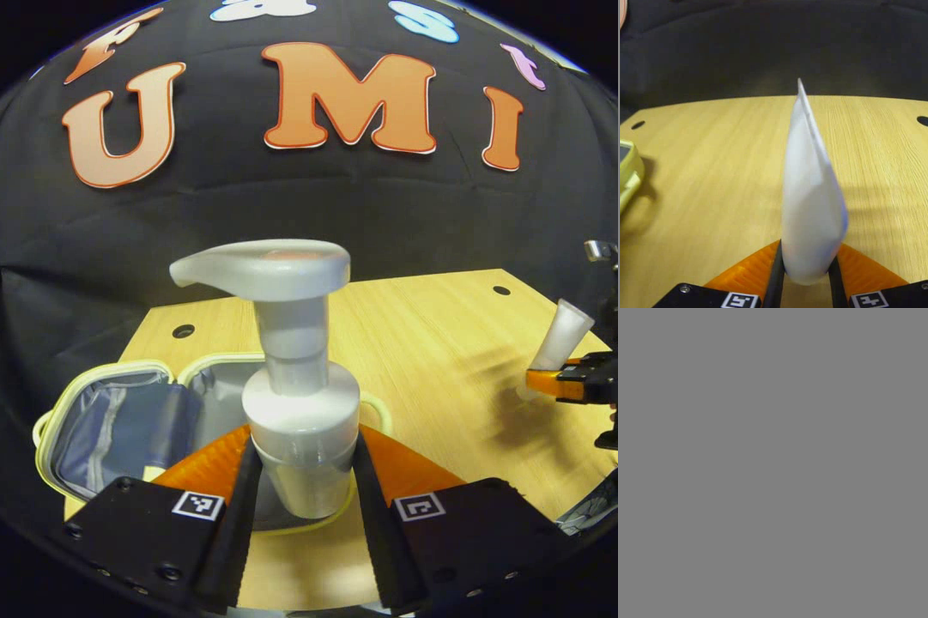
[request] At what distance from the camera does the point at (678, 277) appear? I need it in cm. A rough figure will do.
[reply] 19 centimetres.
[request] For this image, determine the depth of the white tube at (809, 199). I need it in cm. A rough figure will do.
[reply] 9 centimetres.
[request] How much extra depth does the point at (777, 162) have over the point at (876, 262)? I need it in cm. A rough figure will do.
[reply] 24 centimetres.
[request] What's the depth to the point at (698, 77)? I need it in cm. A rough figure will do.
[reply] 51 centimetres.
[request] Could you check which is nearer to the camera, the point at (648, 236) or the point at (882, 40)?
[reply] The point at (648, 236).
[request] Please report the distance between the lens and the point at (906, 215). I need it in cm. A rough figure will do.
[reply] 21 centimetres.
